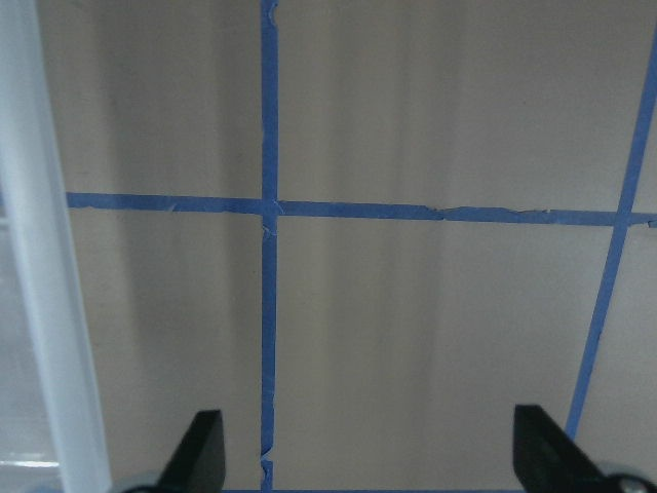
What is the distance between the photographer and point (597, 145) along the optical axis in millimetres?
306

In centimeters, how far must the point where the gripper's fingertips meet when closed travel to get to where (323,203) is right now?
17.4

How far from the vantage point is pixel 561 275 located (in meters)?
0.335

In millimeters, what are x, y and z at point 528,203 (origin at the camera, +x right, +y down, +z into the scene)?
(131, -28, 317)

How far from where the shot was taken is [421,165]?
0.306m

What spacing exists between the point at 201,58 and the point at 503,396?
12.55 inches

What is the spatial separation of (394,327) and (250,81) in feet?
0.626

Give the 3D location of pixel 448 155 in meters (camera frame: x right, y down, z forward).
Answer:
(0.075, -0.058, 0.305)

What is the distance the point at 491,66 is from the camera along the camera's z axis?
28.8 cm

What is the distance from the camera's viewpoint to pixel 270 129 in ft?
0.968

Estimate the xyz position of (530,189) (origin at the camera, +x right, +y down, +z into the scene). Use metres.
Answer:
(0.131, -0.037, 0.314)

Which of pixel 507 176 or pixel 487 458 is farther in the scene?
pixel 487 458

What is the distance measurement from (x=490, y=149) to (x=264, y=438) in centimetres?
26.7

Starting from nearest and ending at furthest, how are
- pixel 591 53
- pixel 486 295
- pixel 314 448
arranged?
pixel 591 53, pixel 486 295, pixel 314 448

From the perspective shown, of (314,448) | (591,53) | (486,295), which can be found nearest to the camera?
(591,53)

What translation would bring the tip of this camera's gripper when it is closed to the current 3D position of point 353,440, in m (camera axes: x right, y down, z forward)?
(0.006, 0.094, 0.213)

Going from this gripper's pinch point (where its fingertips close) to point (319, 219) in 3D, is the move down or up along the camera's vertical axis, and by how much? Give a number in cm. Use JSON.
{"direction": "up", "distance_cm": 7.6}

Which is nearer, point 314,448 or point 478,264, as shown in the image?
point 478,264

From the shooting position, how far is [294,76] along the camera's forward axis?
11.25 inches

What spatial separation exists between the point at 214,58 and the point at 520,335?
0.280 meters

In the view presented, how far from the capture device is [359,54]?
11.15 inches

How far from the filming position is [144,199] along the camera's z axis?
0.305 meters

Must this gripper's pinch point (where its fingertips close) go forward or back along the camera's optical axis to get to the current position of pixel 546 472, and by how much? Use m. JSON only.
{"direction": "back", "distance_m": 0.038}

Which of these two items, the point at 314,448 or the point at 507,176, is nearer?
the point at 507,176

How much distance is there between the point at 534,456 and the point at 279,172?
221mm

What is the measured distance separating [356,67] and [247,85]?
0.217 ft

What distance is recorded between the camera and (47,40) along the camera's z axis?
27.4cm
